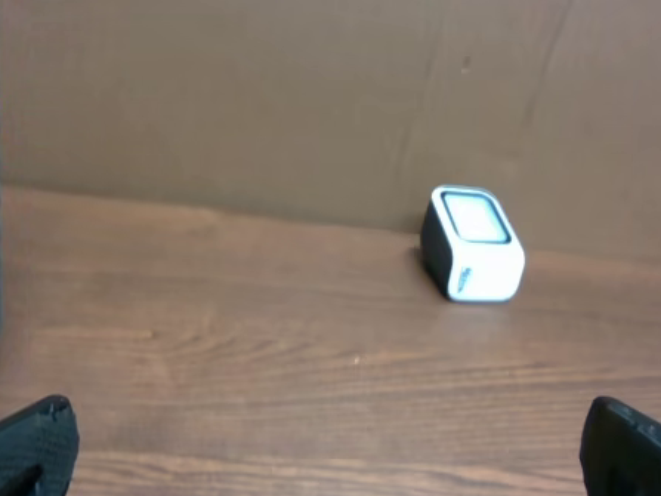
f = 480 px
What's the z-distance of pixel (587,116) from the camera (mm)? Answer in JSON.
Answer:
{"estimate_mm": 625}
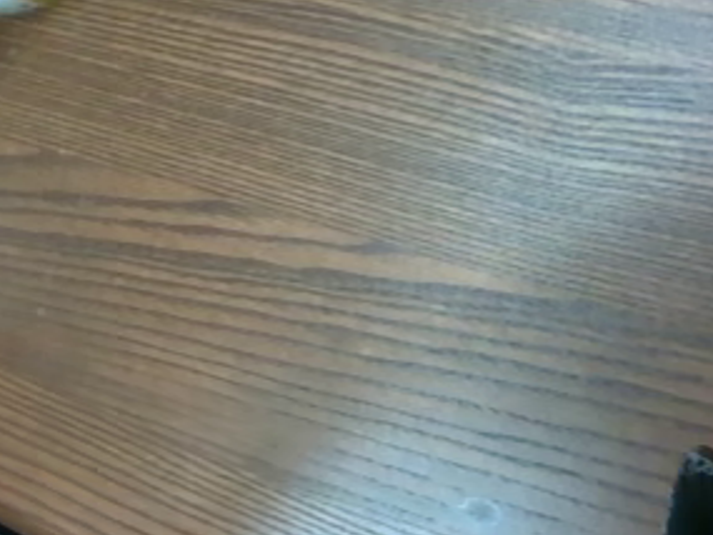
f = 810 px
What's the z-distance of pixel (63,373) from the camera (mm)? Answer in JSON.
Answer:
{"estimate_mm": 406}
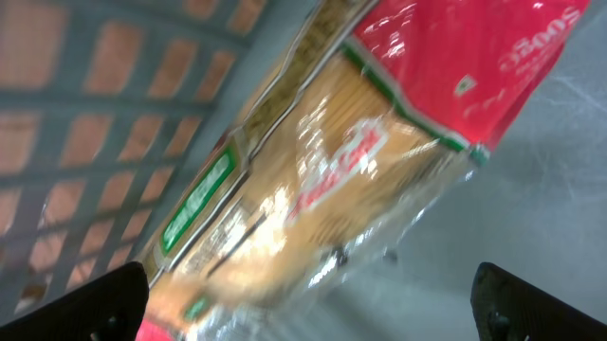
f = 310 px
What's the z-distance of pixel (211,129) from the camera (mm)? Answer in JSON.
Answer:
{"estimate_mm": 167}
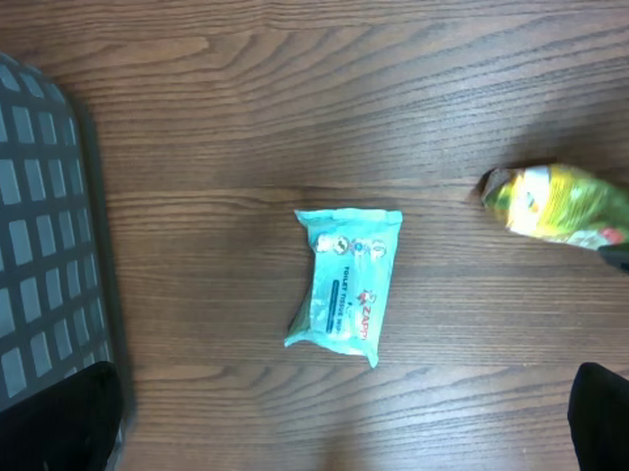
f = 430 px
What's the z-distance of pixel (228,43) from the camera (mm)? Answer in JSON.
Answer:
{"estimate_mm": 347}
